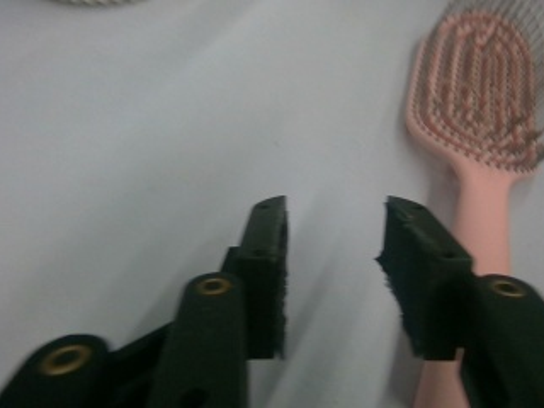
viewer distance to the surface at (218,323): 2.4 inches.
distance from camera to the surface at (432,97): 7.1 inches.
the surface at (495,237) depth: 5.1 inches.
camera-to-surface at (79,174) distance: 6.3 inches.
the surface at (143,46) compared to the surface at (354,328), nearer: The surface at (354,328).
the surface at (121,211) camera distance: 6.0 inches.
